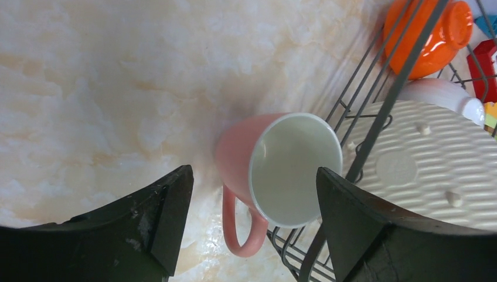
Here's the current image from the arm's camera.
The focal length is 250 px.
**What's the remaining forward stroke to the pink cup at [275, 170]? No need to be exact.**
Roughly 57 mm.

**Which way is the pink cup at [275, 170] from the fingertips, left or right, and how far? No need to be exact.**
About 22 mm to the right.

